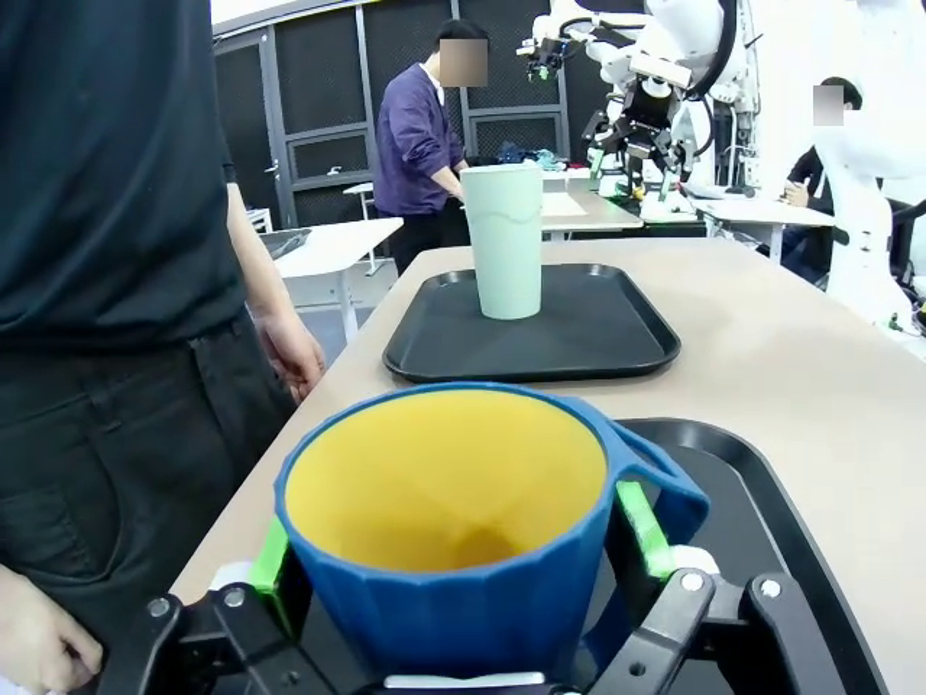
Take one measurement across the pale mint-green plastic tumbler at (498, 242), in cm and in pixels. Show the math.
Real size ≈ 7.1 cm
Edge pixels: (472, 242), (540, 242)
Size in pixels = 540 − 472 = 68 px
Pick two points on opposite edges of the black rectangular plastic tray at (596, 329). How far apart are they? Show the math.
Real size ≈ 26.1 cm
Edge pixels: (395, 332), (661, 317)
Size in pixels = √((661 − 395)² + (332 − 317)²) = 266 px
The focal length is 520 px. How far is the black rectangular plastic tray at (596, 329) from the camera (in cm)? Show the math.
Depth = focal length × real size ÷ size in pixels = 520 × 26.1 ÷ 266 = 51.0 cm
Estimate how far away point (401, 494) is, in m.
0.139
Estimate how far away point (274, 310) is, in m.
0.558
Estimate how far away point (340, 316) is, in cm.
126.3
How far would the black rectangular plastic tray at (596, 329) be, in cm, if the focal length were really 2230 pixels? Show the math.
Depth = focal length × real size ÷ size in pixels = 2230 × 26.1 ÷ 266 = 218.8 cm
